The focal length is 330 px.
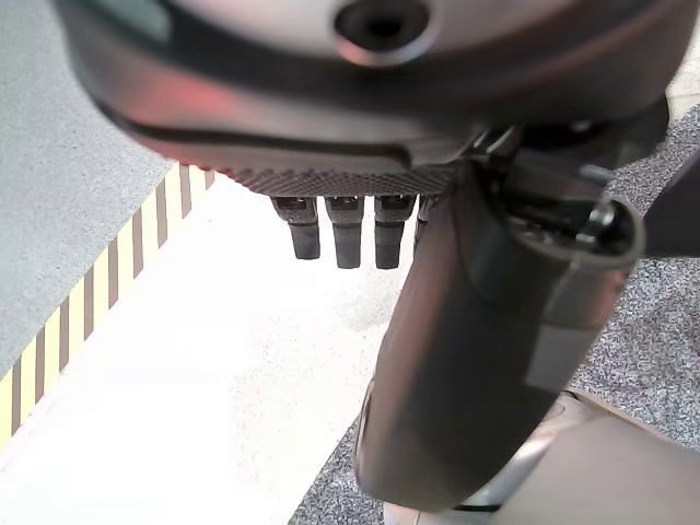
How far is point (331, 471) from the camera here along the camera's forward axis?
19.36 inches

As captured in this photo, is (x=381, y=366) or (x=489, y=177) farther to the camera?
(x=381, y=366)

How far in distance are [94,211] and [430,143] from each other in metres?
0.76

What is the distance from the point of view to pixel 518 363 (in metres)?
0.07

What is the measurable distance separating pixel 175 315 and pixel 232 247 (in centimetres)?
14.8

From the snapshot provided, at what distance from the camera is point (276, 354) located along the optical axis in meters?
0.53

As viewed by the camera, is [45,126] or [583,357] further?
[45,126]

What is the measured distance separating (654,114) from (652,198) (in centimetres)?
51.2

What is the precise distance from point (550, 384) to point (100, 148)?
0.83m

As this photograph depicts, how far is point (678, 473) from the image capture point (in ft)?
0.34

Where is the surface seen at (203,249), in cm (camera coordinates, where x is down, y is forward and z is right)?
(-4.4, 57.6, -28.0)

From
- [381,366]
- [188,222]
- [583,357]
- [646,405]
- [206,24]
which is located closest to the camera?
[206,24]

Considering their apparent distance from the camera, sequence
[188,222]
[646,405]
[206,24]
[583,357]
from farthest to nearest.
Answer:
[188,222] → [646,405] → [583,357] → [206,24]

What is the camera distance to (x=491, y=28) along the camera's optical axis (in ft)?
0.16

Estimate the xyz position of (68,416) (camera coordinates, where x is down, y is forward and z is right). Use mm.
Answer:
(240, 566, -507)

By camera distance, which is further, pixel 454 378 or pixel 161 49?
pixel 454 378

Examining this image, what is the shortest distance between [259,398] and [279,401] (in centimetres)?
3.3

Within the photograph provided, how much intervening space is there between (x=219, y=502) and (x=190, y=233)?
1.425 feet

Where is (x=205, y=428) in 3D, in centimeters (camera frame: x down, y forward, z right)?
(24.3, 53.1, -25.6)

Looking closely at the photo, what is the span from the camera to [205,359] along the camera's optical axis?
54.7 cm

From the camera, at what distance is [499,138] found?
0.06m

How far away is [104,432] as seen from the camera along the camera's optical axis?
0.55 metres

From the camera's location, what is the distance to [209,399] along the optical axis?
1.762 feet
